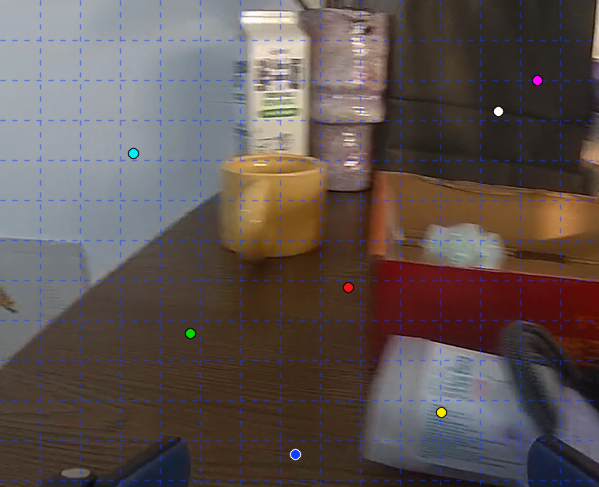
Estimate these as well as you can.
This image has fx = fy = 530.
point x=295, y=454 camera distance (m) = 0.239
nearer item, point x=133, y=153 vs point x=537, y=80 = point x=537, y=80
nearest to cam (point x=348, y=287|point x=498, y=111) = point x=348, y=287
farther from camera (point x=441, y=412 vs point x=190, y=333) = point x=190, y=333
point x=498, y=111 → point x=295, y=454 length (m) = 0.523
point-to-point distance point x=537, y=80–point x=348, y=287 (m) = 0.388
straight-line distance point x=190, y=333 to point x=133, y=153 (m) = 0.604
